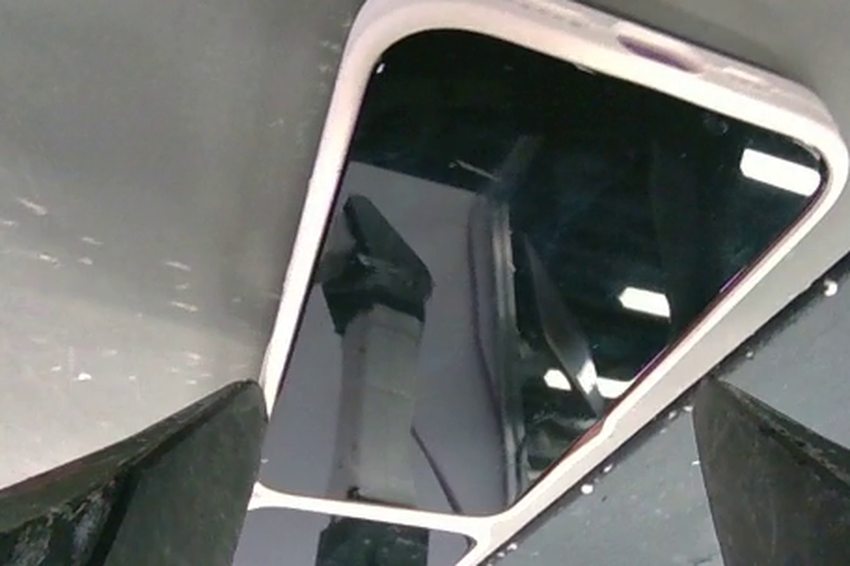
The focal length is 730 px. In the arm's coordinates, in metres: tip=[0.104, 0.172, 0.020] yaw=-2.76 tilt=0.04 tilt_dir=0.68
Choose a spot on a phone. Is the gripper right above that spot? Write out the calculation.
Phone: at (550, 183)
Where the gripper would land: (481, 379)
Error right in the picture ≈ 0.010 m
Error up in the picture ≈ 0.055 m
Picture right, in the arm's axes = (cos(yaw), sin(yaw)) = (cos(-2.76), sin(-2.76)) = (-0.928, -0.372)
Picture up, in the arm's axes = (-sin(yaw), cos(yaw)) = (0.372, -0.928)
Move = error right * picture right + error up * picture up = 0.010 * (-0.928, -0.372) + 0.055 * (0.372, -0.928) = (0.011, -0.055) m
Goal = tip + move = (0.104, 0.172) + (0.011, -0.055) = (0.115, 0.117) m
Length of the move = sqrt(0.011^2 + (-0.055)^2) = 0.056 m
Lined up (within 0.02 m)? 0.056 >= 0.02, so no
